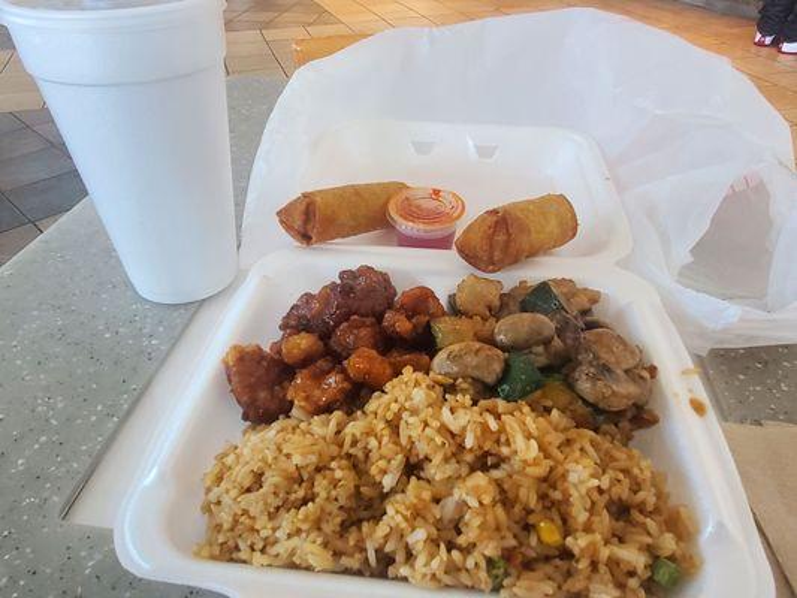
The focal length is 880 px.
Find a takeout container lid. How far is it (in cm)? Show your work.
Location: (456, 172)
Edges: (253, 172), (612, 184)
Size in pixels = √((612 − 253)² + (184 − 172)²) = 359 px
Physical size ≈ 24.5 cm
Depth = focal length × physical size ÷ size in pixels = 880 × 24.5 ÷ 359 = 60.1 cm
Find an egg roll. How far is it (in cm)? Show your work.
Location: (338, 211)
Edges: (281, 224), (405, 187)
Size in pixels = √((405 − 281)² + (224 − 187)²) = 129 px
Physical size ≈ 7.3 cm
Depth = focal length × physical size ÷ size in pixels = 880 × 7.3 ÷ 129 = 49.8 cm
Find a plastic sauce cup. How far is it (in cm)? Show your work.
Location: (425, 217)
Edges: (388, 214), (461, 217)
Size in pixels = √((461 − 388)² + (217 − 214)²) = 73 px
Physical size ≈ 4.2 cm
Depth = focal length × physical size ÷ size in pixels = 880 × 4.2 ÷ 73 = 50.6 cm
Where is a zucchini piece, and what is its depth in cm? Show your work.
Location: (519, 377)
Edges: (509, 399), (530, 356)
Size in pixels = √((530 − 509)² + (399 − 356)²) = 48 px
Physical size ≈ 2.1 cm
Depth = focal length × physical size ÷ size in pixels = 880 × 2.1 ÷ 48 = 38.5 cm
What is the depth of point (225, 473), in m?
0.361
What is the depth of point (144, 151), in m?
0.412
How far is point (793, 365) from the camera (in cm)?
43.3
